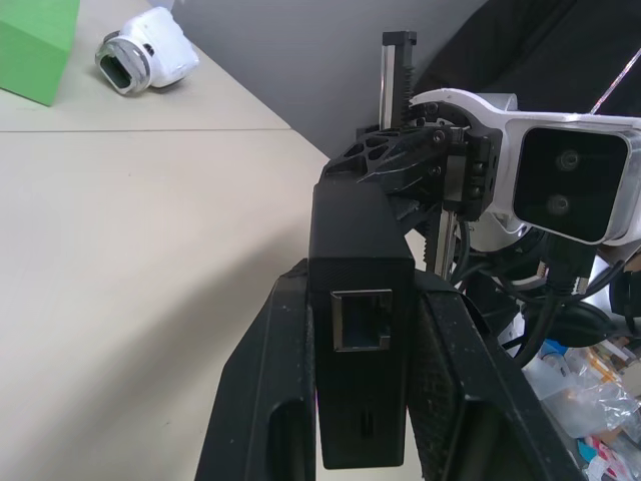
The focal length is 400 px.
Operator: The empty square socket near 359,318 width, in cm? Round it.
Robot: 1 cm
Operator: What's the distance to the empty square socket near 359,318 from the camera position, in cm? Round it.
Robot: 7 cm
